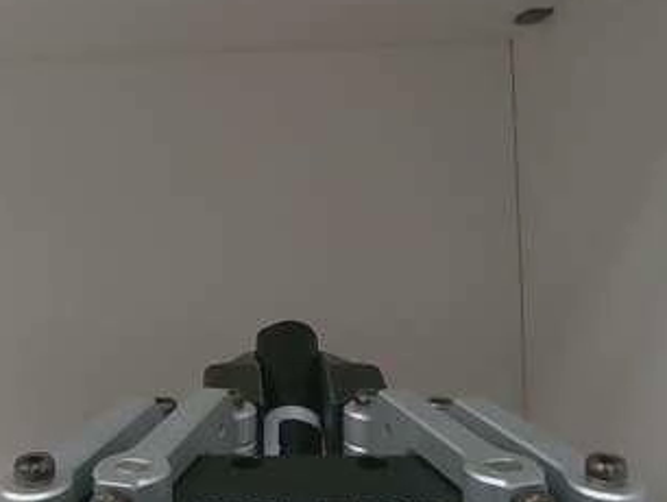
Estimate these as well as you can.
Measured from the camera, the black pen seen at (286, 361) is 23.0 cm away.
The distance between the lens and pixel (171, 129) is 38.6 cm.
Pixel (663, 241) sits 25.5 cm from the camera.
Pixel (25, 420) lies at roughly 38.7 cm from the camera.
